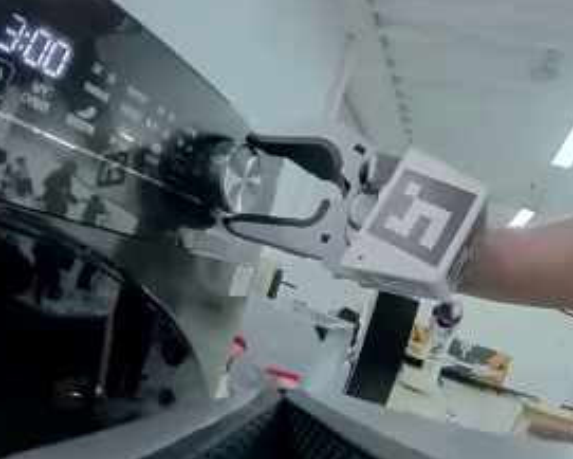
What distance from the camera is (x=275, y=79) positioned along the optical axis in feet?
5.176

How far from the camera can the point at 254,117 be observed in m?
1.516

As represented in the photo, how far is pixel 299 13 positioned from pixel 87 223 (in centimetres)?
186.4

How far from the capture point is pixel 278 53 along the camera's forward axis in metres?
1.537

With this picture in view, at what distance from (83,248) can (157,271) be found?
0.226 ft

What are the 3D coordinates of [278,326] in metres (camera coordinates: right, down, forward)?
(-0.039, 0.467, 1.488)

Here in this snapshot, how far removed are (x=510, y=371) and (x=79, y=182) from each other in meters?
6.938

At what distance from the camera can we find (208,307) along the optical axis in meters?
0.300

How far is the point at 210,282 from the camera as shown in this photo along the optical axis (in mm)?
296

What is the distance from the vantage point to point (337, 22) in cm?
197.5

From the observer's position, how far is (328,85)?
6.867ft

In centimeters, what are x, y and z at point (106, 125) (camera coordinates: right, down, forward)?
(-11.1, -6.4, 17.6)

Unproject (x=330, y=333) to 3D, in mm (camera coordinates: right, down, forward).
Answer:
(207, 481, 1434)

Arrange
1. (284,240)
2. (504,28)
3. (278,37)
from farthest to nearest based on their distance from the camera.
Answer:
(504,28), (278,37), (284,240)

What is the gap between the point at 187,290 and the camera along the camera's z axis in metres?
0.270

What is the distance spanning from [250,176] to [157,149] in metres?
0.095

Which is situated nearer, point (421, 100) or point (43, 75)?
point (43, 75)

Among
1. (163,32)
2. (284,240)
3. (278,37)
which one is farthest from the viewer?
(278,37)

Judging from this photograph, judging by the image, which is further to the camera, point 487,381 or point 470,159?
point 487,381

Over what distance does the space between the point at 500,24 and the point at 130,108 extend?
257.0cm

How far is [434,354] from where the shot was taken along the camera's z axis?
4432mm

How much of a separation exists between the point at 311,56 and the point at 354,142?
1848 mm
